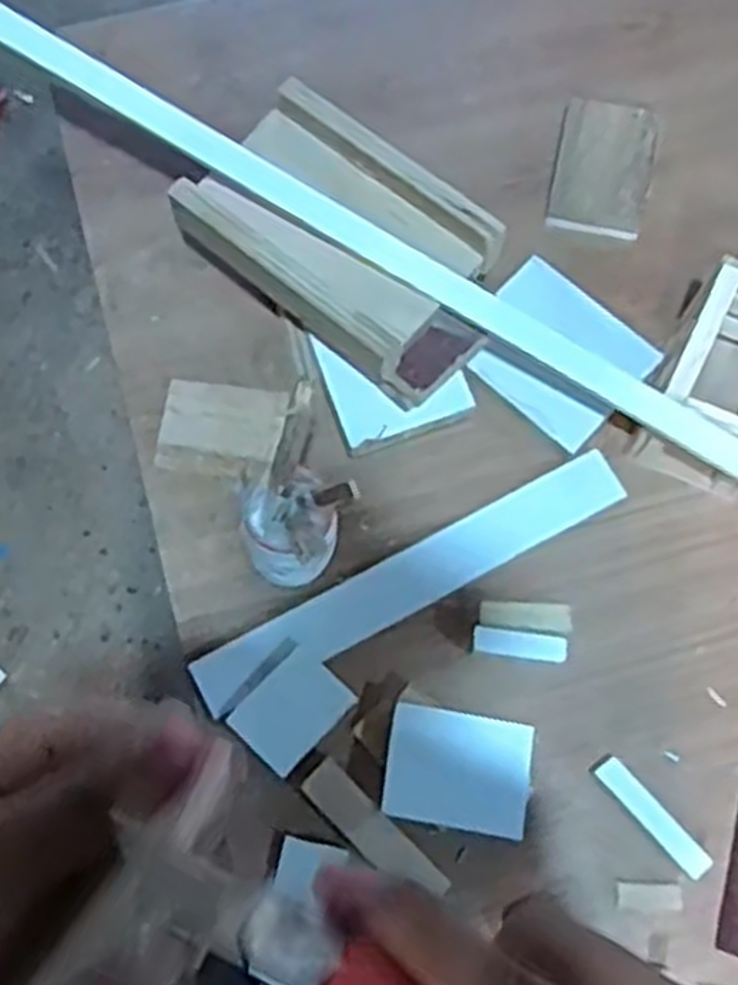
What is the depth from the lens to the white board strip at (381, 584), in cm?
74.0
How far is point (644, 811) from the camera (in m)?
0.670
